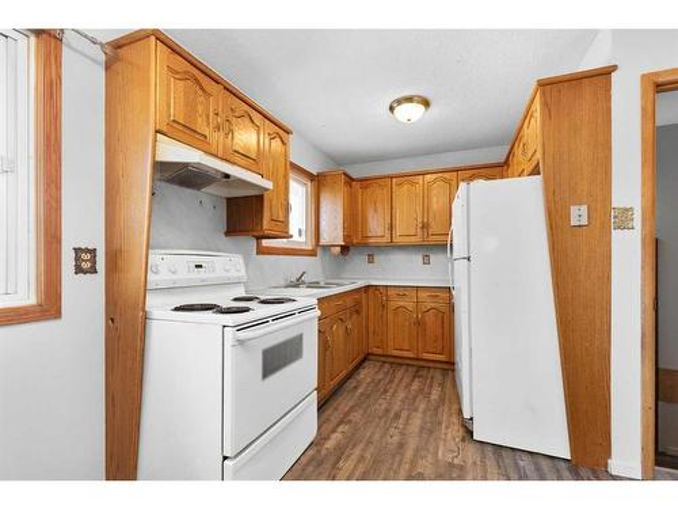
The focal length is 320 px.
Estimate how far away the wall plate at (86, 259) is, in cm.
137.3
